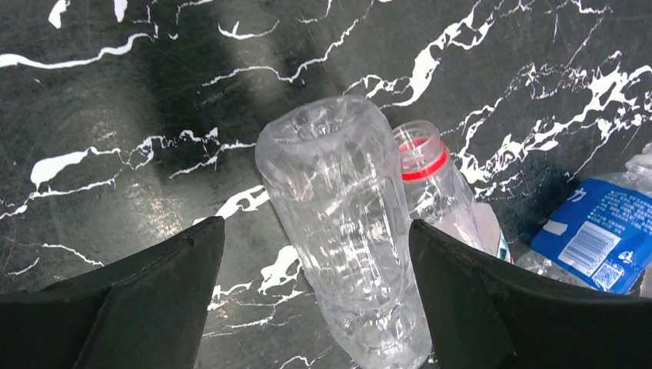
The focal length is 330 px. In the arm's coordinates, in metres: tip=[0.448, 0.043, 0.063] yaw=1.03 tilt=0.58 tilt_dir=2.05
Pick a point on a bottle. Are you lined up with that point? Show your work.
Bottle: pixel (327, 147)
Going straight down, the gripper lands at: (314, 226)
Offset right in the picture ≈ 0.004 m
Offset up in the picture ≈ 0.038 m
Picture right, in the arm's axes = (cos(yaw), sin(yaw)) = (cos(1.03), sin(1.03)) = (0.515, 0.857)
Picture up, in the arm's axes = (-sin(yaw), cos(yaw)) = (-0.857, 0.515)
Move = offset right × picture right + offset up × picture up = 0.004 × (0.515, 0.857) + 0.038 × (-0.857, 0.515) = (-0.031, 0.023) m
Target = tip + move = (0.448, 0.043) + (-0.031, 0.023) = (0.417, 0.066) m
Length of the move = √((-0.031)² + 0.023²) = 0.039 m
Lined up (within 0.02 m)? 0.039 ≥ 0.02, so no
